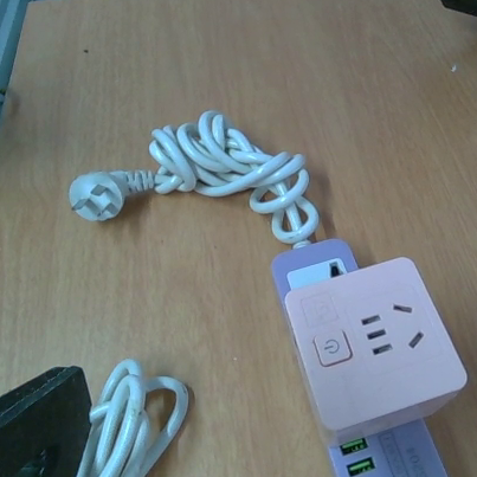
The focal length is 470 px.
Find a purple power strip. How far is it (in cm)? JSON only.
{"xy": [388, 472], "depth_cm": 21.3}
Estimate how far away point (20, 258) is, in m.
0.318
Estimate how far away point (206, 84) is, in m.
0.407
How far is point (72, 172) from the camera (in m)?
0.358
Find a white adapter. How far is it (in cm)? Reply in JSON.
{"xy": [380, 363], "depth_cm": 18.0}
